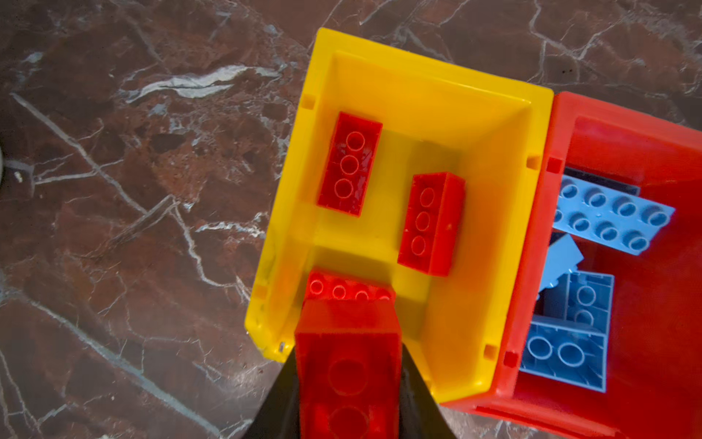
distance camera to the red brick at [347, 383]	7.0 centimetres
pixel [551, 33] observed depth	19.8 centimetres
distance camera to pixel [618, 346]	16.5 centimetres
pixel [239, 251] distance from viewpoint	19.7 centimetres
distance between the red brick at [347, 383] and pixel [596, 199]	18.3 centimetres
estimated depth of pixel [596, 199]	15.3 centimetres
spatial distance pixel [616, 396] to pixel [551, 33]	25.1 centimetres
